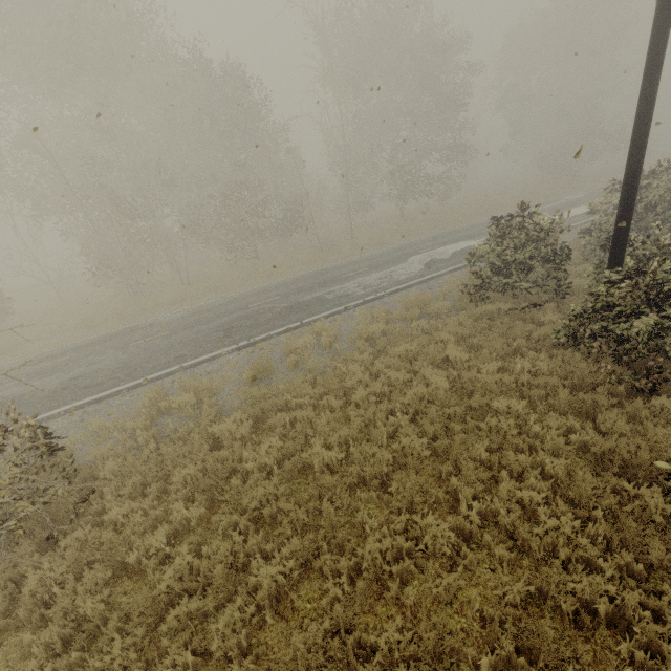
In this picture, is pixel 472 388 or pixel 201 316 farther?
pixel 201 316

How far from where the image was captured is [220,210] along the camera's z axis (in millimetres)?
21094

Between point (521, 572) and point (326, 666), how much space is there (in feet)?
8.66

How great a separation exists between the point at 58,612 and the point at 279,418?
4320mm

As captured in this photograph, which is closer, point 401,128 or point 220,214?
point 220,214

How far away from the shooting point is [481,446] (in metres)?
5.98

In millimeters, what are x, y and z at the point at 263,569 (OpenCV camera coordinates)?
(-939, 3064, 4387)

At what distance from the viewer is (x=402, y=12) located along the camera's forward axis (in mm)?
24625

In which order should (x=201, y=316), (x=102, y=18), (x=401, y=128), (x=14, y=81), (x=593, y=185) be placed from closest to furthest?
(x=201, y=316)
(x=102, y=18)
(x=14, y=81)
(x=401, y=128)
(x=593, y=185)

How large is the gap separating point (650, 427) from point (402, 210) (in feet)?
99.7

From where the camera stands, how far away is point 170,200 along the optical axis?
2094cm

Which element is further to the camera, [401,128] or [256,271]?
[401,128]

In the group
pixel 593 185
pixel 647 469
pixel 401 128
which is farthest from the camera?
pixel 593 185

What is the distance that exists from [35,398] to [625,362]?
1581cm

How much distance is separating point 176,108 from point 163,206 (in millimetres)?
5665

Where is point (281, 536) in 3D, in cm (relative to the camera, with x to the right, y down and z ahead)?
(-81, 303, 506)

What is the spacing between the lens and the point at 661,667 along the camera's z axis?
10.6ft

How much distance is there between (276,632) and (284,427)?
11.8 ft

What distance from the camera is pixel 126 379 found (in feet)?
35.7

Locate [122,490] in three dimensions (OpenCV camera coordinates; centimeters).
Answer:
(-417, 302, 655)

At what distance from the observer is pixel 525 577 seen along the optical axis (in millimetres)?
3936

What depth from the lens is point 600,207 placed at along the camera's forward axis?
12133mm

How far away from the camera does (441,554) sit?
185 inches
